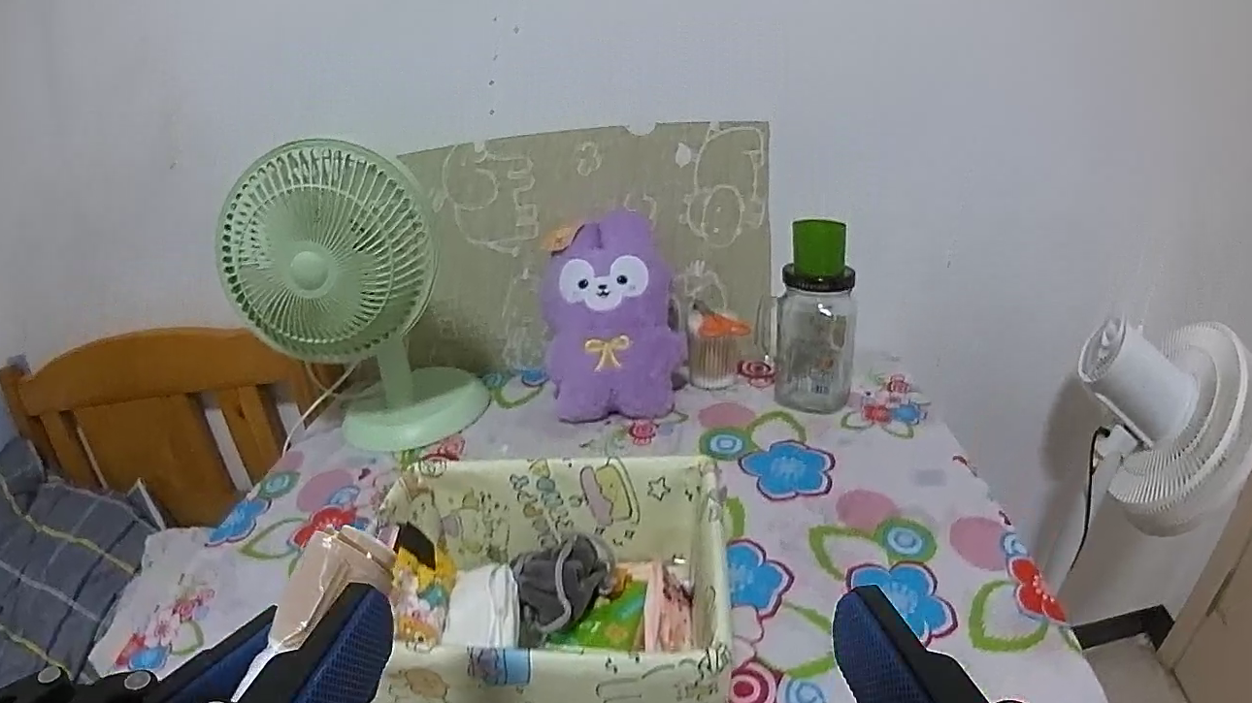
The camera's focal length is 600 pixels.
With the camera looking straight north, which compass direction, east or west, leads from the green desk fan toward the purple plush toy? east
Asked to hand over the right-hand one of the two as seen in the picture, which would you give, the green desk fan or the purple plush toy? the purple plush toy
